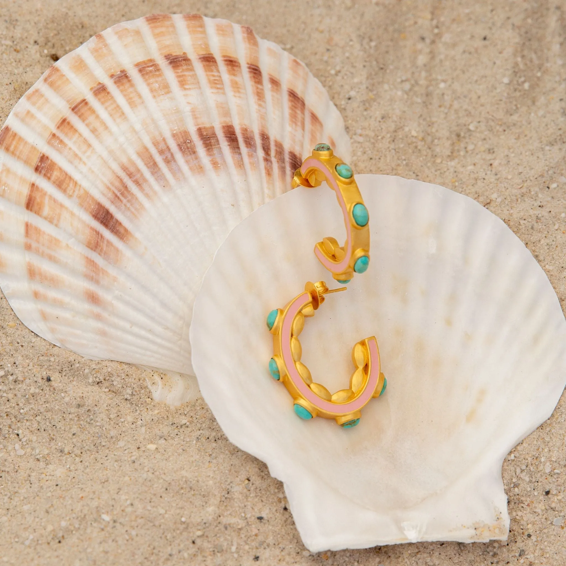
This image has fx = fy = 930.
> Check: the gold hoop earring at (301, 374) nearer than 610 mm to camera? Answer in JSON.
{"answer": true}
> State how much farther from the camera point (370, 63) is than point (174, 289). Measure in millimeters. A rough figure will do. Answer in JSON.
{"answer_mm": 58}
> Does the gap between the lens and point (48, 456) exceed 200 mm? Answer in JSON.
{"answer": true}
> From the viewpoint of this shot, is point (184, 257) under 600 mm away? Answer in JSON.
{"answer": true}
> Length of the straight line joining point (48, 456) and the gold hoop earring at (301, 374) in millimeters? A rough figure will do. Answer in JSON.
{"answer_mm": 74}
